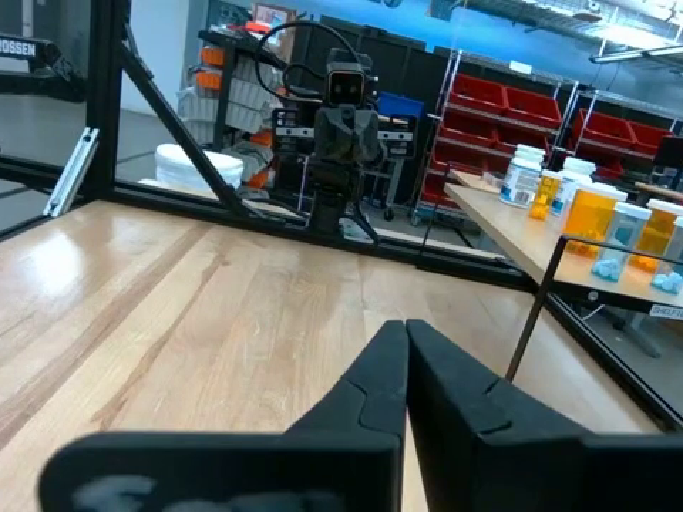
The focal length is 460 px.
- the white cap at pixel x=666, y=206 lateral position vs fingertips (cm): right by 28.7
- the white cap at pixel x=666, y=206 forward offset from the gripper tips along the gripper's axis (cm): 33.6
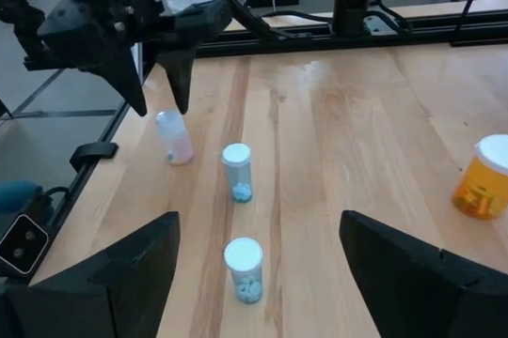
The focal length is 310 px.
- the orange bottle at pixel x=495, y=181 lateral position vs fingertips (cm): right by 20.4
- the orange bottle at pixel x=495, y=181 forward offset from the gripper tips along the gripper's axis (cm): 13.0
